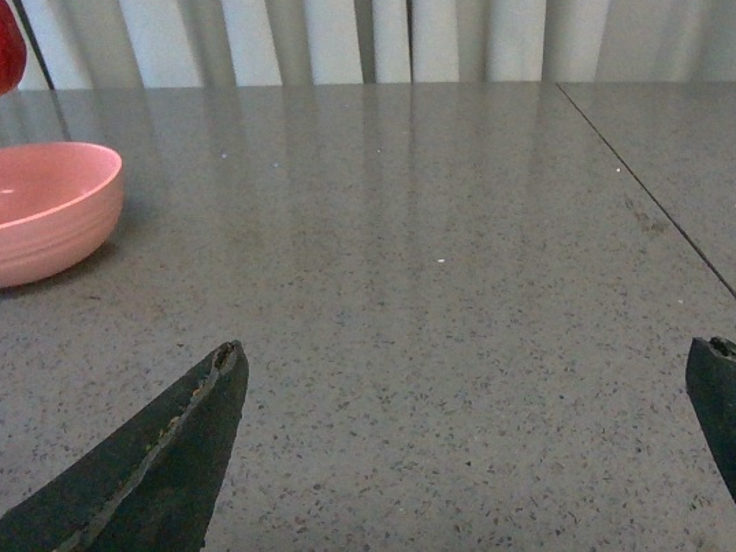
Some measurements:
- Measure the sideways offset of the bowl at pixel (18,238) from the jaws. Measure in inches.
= left by 8.6
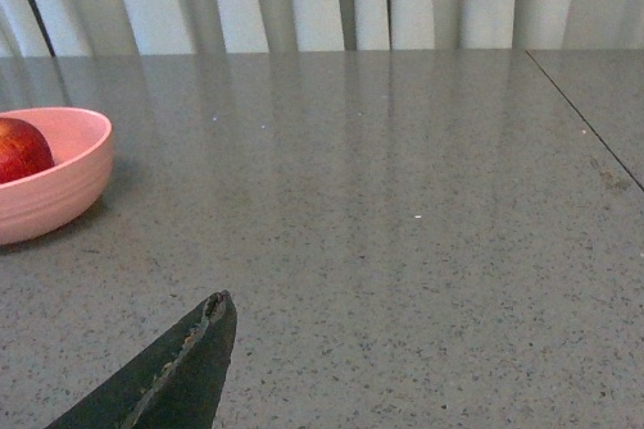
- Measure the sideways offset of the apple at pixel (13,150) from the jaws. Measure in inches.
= left by 9.8
